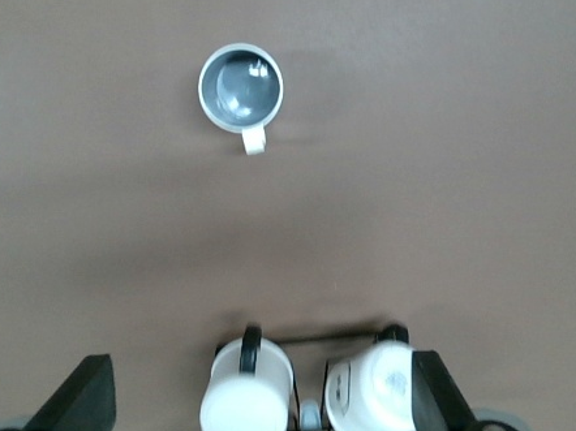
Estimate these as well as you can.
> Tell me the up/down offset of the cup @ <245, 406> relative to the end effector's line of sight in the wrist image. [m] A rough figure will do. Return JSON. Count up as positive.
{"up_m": -0.20}
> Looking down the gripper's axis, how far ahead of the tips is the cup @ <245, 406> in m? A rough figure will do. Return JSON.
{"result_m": 0.30}
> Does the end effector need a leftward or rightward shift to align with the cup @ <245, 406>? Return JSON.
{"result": "left"}
